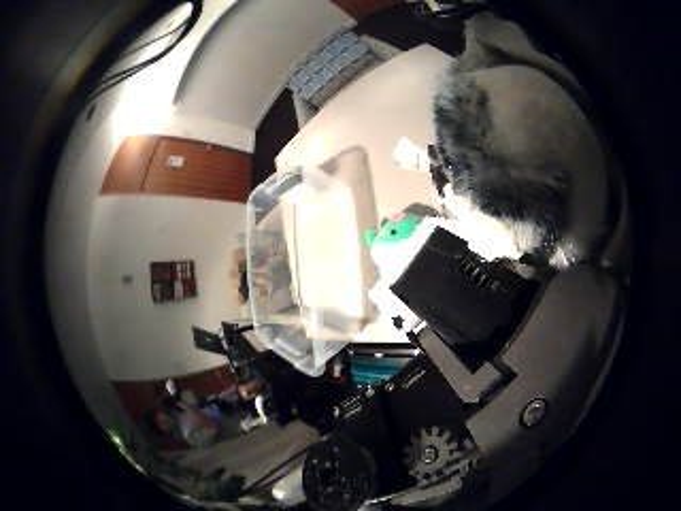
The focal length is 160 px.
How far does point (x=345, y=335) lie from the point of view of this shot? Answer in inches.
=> The depth is 13.7 in.
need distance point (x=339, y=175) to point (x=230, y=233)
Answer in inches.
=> Roughly 105.2 in.
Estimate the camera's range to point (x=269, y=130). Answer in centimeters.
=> It's about 267.8 cm away.
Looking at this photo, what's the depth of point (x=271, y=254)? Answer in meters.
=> About 0.508 m.
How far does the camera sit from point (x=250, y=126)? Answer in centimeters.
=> 305.2 cm or so.
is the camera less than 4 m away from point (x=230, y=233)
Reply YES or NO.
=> YES
